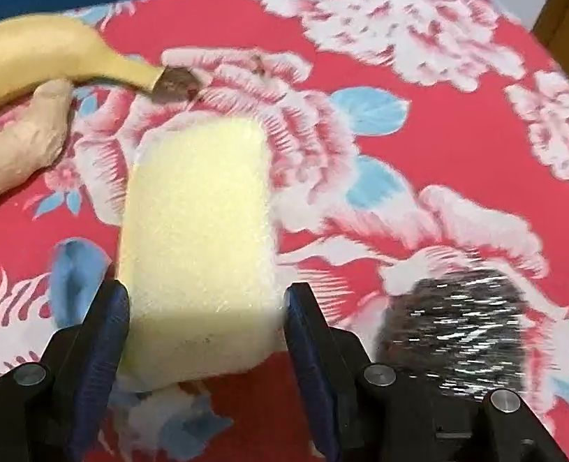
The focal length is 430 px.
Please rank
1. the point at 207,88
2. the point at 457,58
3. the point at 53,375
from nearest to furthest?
the point at 53,375 → the point at 207,88 → the point at 457,58

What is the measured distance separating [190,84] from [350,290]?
4.25 inches

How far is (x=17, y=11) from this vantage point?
1.040ft

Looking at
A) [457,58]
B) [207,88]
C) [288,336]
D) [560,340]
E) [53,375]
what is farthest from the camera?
[457,58]

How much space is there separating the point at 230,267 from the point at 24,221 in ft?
0.293

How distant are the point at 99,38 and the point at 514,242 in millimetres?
207

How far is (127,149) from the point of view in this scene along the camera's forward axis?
0.165 meters

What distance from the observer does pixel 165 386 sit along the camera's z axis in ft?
0.414

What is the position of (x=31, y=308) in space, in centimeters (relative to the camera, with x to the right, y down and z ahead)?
(-8.6, 2.9, 12.9)

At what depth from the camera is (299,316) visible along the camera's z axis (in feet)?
0.349

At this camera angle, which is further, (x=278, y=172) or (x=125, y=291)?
(x=278, y=172)

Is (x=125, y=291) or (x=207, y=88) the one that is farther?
(x=207, y=88)

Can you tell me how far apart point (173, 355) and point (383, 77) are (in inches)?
6.62

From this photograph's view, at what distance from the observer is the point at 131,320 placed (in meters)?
0.116

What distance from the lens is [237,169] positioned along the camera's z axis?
0.136m

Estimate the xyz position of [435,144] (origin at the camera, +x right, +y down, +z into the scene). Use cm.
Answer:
(7.2, -3.9, 19.2)

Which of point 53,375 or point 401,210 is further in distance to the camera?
point 401,210

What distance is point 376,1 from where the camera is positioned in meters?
0.248

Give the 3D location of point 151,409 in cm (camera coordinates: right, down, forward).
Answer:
(-3.9, 5.7, 12.2)

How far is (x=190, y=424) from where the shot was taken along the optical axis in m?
0.122

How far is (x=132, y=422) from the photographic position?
0.391ft

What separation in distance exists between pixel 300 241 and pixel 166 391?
7.1cm

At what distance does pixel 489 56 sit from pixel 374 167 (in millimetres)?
139
